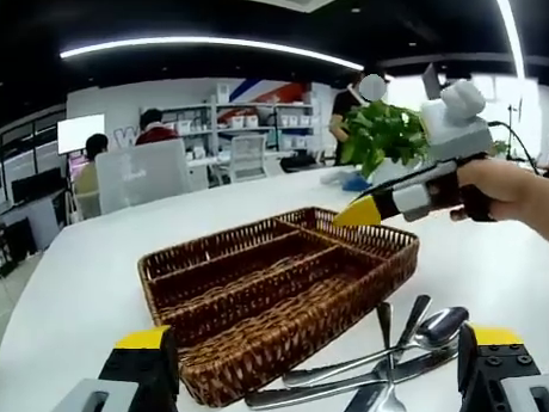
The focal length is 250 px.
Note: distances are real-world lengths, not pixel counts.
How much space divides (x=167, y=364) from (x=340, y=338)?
19.8 centimetres

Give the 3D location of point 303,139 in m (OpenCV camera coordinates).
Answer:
(0.579, -1.375, 5.055)

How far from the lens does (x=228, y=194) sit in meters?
0.968

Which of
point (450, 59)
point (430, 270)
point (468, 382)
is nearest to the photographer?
point (468, 382)

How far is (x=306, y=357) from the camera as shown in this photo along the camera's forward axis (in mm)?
206

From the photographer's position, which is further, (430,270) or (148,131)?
(148,131)

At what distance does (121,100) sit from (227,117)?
2.132 metres

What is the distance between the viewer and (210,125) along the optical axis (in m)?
4.598

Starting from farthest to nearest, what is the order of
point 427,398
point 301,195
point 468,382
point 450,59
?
point 450,59, point 301,195, point 427,398, point 468,382

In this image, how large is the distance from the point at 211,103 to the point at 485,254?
489.7cm

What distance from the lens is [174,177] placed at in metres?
1.090

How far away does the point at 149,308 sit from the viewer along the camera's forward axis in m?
0.221

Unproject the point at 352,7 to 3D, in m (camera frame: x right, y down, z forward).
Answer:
(0.855, -2.486, 2.313)

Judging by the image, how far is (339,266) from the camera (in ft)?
1.113

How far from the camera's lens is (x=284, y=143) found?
4923 millimetres

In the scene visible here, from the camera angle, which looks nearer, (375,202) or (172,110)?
(375,202)

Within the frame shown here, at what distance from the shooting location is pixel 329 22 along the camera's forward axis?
2.766 m

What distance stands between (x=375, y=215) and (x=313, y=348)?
137mm

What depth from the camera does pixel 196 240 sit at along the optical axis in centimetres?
39.3

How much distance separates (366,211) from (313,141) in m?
5.199

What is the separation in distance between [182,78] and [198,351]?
4.858 metres

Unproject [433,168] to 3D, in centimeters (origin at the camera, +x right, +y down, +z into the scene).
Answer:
(14.9, -3.8, 20.4)

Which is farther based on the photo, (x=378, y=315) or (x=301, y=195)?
(x=301, y=195)
